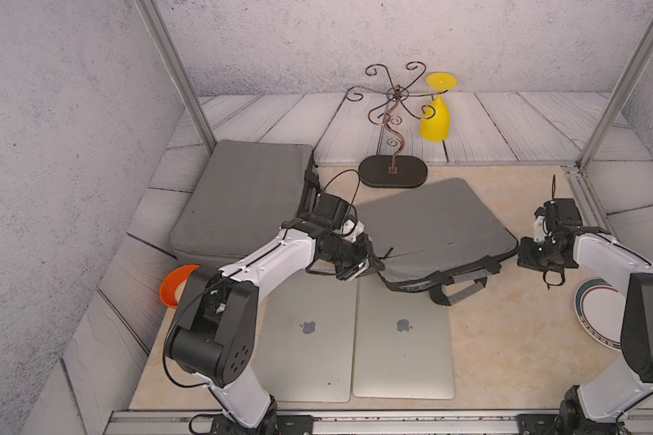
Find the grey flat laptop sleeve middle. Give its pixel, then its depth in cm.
(233, 206), 102.7 cm
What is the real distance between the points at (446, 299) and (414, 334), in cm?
11.2
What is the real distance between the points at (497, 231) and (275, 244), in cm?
64.6
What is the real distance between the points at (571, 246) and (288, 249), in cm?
49.4
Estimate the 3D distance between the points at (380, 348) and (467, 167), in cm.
64.8
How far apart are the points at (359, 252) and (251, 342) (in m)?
0.332
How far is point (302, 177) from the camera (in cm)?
111.1
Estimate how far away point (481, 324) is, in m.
0.895
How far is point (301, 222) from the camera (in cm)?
69.6
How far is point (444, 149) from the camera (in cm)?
124.0
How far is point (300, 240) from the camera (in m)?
0.633
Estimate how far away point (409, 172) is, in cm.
119.8
